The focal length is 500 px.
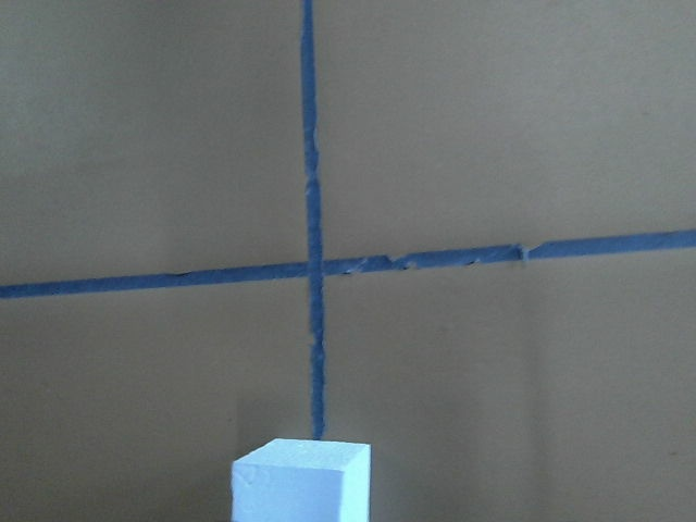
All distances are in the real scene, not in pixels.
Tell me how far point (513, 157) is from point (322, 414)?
0.19 m

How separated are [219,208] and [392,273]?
0.13m

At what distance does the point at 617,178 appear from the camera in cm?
28.9

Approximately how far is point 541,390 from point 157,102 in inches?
12.59

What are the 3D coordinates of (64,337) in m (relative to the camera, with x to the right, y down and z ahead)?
(-0.200, 0.055, 0.353)

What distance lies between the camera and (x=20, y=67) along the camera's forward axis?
15.59 inches

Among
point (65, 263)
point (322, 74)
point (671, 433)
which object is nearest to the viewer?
point (671, 433)

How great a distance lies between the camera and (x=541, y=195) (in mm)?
297

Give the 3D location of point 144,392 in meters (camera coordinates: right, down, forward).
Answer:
(-0.136, 0.088, 0.334)

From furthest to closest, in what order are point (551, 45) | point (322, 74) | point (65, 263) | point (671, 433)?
point (65, 263), point (322, 74), point (551, 45), point (671, 433)

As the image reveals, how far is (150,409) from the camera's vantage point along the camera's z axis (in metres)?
0.33

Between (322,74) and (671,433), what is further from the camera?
(322,74)

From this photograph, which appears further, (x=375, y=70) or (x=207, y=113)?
(x=207, y=113)

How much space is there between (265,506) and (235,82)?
0.884 ft

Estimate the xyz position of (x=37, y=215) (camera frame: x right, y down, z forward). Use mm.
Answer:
(-231, -32, 372)

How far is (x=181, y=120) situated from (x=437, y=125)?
18.0 centimetres

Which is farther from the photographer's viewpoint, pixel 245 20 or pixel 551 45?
pixel 245 20

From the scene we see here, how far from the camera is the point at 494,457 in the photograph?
0.28m

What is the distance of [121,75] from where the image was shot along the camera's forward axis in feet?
1.23

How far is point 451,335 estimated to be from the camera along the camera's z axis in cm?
29.6

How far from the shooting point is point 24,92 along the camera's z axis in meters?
0.39

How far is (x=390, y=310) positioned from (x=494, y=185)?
9.8 cm

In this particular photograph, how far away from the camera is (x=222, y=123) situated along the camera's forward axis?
349 millimetres
